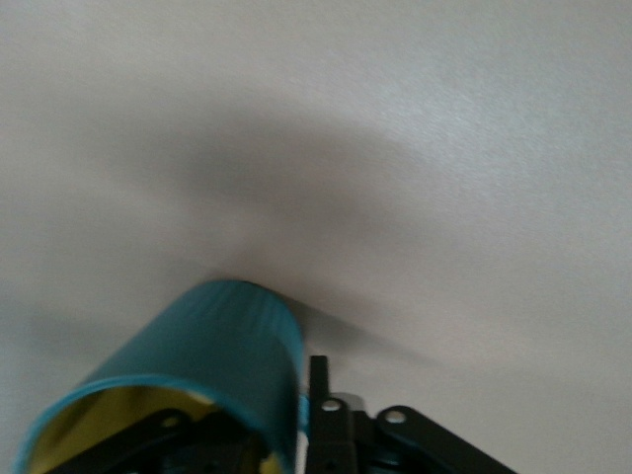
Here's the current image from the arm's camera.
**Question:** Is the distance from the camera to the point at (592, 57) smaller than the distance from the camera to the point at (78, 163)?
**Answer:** Yes

